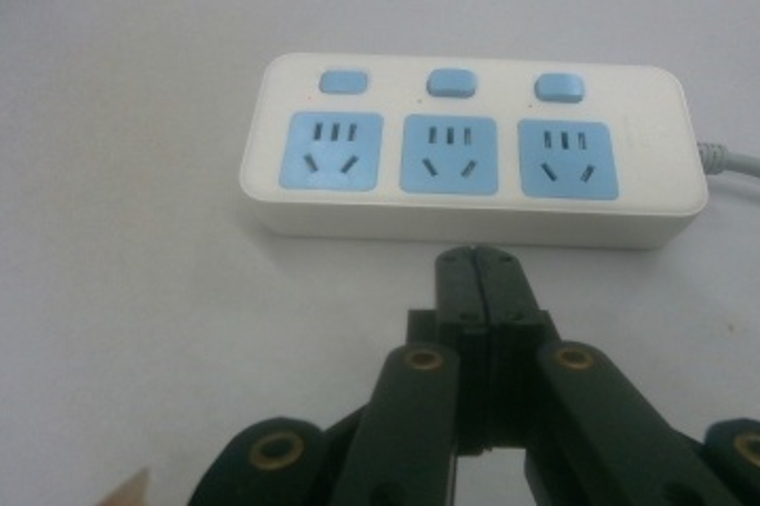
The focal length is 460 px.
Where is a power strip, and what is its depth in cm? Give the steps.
Position in the image: (457, 150)
Endpoints: (251, 143), (698, 159)
Apparent size = √((698 − 251)² + (159 − 143)²) = 447 px
True size ≈ 16.3 cm
Distance = focal length × true size / apparent size = 460 × 16.3 / 447 = 16.8 cm
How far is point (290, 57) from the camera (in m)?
0.184
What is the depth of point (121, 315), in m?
0.168
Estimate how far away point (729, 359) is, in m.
0.166
